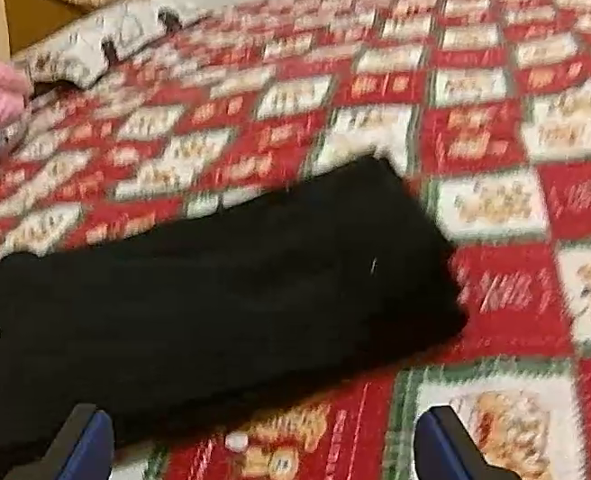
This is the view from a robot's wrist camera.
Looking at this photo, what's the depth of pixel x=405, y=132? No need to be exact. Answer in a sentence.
It's about 47 cm away.
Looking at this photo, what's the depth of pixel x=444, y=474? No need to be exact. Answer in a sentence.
It's about 10 cm away.
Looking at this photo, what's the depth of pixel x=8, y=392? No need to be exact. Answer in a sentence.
It's about 26 cm away.
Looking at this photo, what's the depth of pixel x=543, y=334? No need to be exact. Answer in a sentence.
It's about 25 cm away.
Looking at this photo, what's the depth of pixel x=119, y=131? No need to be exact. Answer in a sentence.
It's about 68 cm away.
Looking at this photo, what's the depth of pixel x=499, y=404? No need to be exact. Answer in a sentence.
It's about 22 cm away.
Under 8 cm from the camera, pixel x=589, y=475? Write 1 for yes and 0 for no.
0
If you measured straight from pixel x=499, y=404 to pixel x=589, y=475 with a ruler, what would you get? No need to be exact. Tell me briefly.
Approximately 5 cm.
